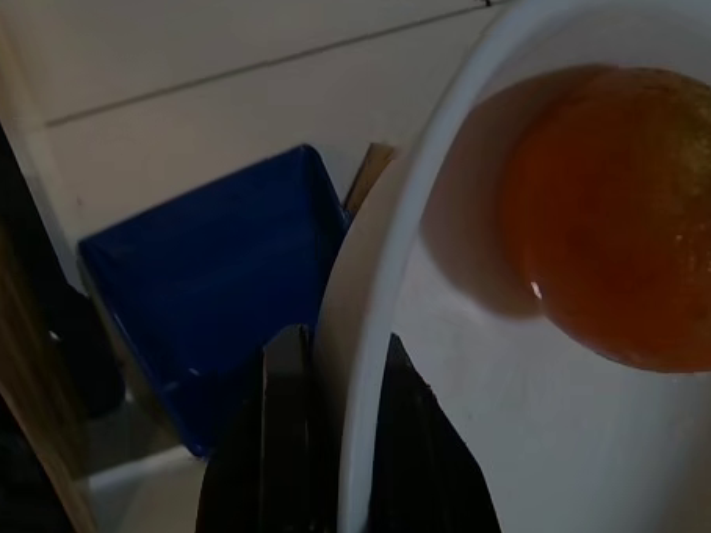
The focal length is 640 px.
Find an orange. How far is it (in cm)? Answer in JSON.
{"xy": [644, 220], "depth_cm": 11.0}
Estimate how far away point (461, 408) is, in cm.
13.4
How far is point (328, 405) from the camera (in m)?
0.08
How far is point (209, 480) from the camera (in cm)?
7.1
